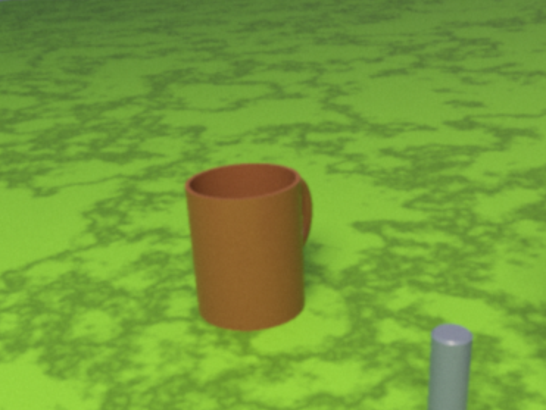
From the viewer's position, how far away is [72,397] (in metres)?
0.41

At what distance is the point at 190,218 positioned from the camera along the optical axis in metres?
0.47

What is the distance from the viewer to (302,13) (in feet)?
7.90

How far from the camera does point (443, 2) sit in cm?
239.7

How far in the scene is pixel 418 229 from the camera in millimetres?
628
